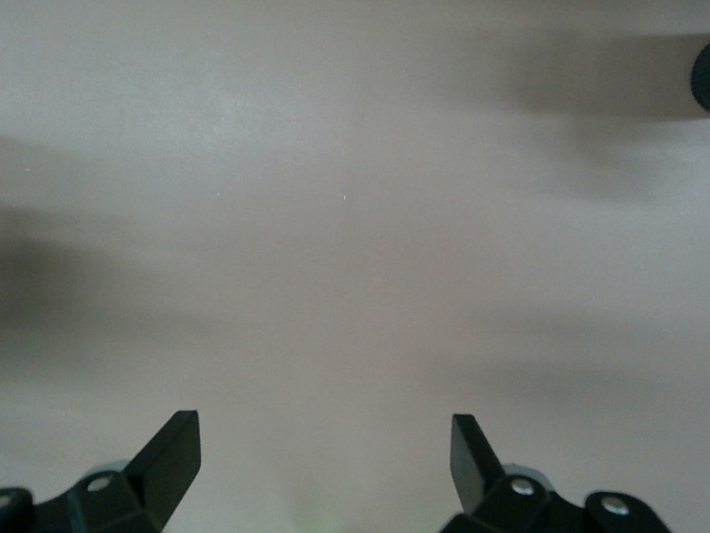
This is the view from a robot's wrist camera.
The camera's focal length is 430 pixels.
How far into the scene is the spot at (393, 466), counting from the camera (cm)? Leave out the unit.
63.6
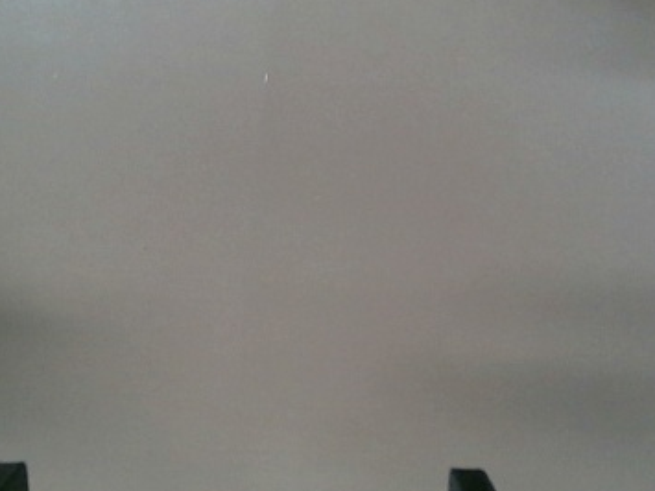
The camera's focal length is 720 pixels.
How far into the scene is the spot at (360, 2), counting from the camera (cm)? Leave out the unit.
54.8
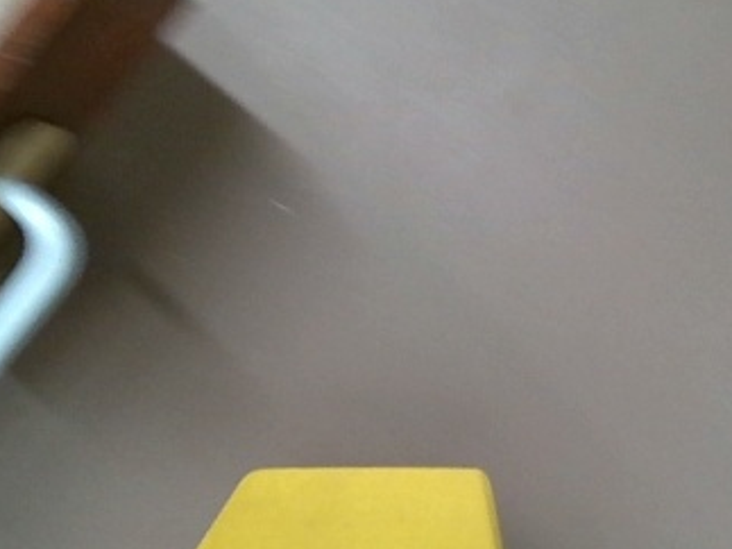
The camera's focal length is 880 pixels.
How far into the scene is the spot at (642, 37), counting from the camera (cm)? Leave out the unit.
40.4
